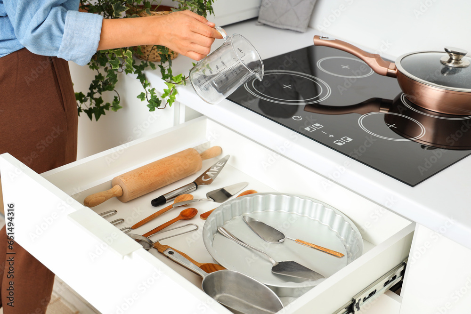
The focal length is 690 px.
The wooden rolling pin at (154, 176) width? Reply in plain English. Close to 6 cm.
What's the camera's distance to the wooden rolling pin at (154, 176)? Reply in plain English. The wooden rolling pin at (154, 176) sits about 151 cm away.
